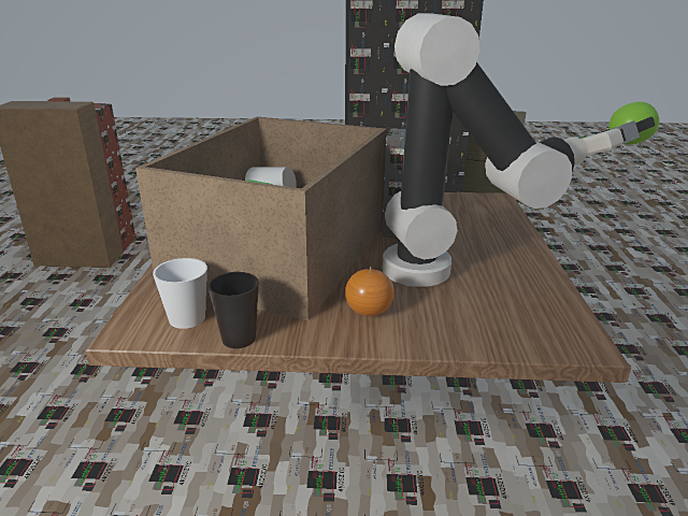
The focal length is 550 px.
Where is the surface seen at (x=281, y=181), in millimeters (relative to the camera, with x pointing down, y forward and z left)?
(-161, 1142, 132)

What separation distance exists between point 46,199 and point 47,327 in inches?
25.13

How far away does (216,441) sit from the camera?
5.351ft

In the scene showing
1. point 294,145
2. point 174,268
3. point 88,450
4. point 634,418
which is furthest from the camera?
point 634,418

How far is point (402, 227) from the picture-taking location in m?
0.943

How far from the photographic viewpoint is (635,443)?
5.400 feet

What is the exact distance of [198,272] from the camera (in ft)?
2.883

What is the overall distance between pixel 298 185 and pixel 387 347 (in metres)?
0.538

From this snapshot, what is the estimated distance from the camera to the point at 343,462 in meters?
1.565

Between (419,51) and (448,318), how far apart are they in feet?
1.360

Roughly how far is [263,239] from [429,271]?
0.998 feet

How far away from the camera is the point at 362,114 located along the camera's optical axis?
2.259 meters

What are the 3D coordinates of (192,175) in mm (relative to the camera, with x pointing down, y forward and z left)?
(-128, 843, 234)

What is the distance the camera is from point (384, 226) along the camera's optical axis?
1.160 meters

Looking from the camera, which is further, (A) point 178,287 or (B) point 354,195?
(B) point 354,195

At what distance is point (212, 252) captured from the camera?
2.931 feet

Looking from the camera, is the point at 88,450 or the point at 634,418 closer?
the point at 88,450

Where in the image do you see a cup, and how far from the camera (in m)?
[235,307], 0.771 m
